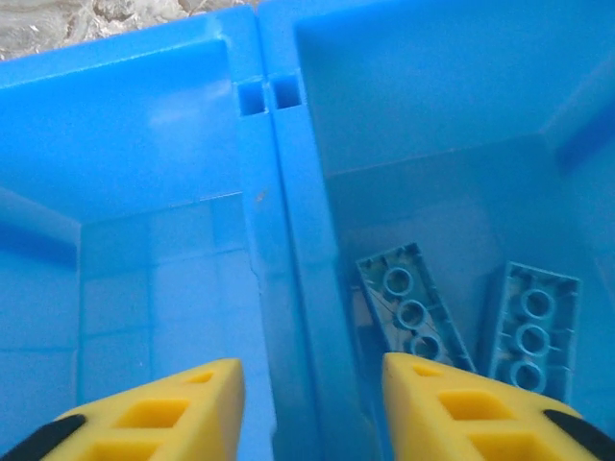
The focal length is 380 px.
**Question:** Up-down offset from the TCP line to the central divider at (279, 230), per the wrist camera in meters? Format: JSON Positive means down.
**Answer:** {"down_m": -0.029}

**Question:** Tell me how much farther the gripper must advance to line up with the central divider at (279, 230). Give it in meters. Format: JSON
**Answer:** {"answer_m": 0.020}

**Question:** how much to nudge the hand left or right for the central divider at (279, 230)
Give it in meters. Format: JSON Use signs: + is right.
**Answer:** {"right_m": -0.009}

